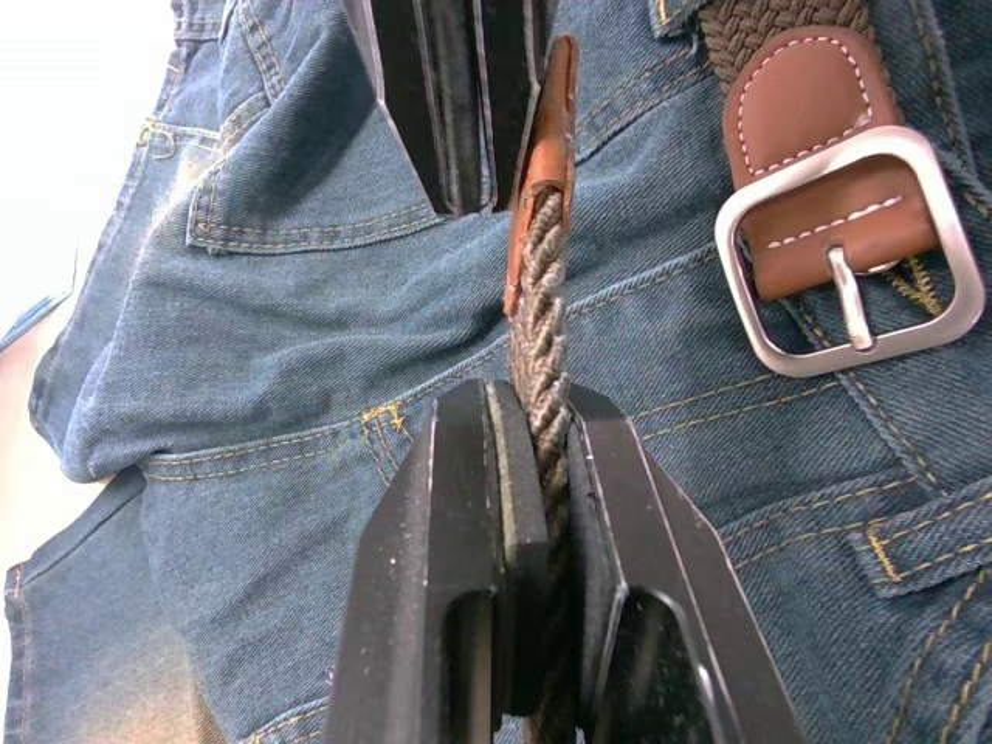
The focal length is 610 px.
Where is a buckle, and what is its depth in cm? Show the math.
Pixel: (901, 143)
Edge pixels: (808, 156), (884, 359)
Span in the image = √((884 − 808)² + (359 − 156)²) = 217 px
Real span ≈ 4.3 cm
Depth = focal length × real span / span in the image = 610 × 4.3 / 217 = 12.1 cm
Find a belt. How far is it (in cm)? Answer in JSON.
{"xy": [842, 197], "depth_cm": 12.1}
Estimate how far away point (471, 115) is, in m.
0.081
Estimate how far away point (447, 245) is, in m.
0.212
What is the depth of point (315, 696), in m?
0.205
